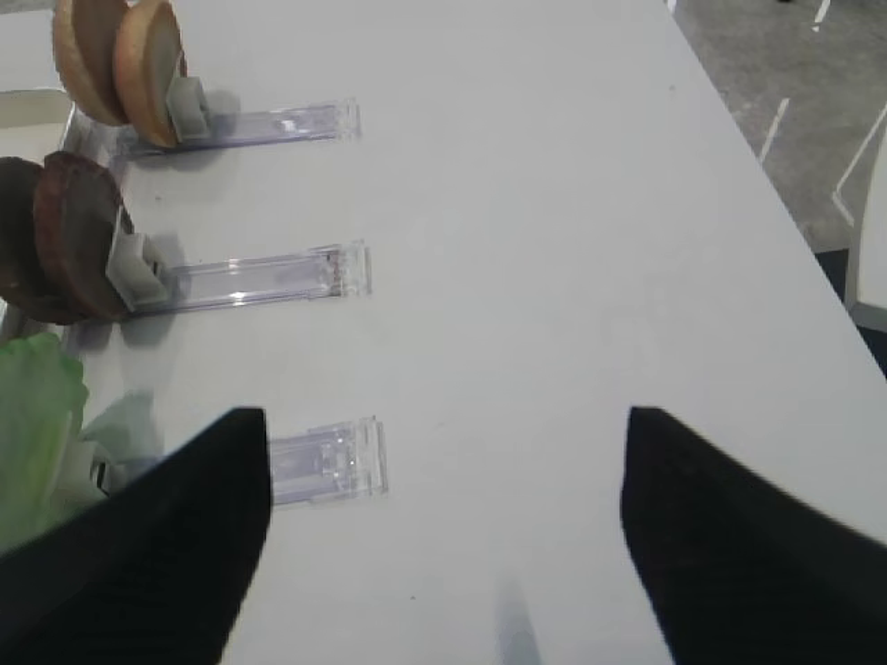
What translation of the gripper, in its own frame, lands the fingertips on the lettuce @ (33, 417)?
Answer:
174 millimetres left; 80 millimetres down; 148 millimetres forward
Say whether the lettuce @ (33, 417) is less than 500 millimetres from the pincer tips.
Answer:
yes
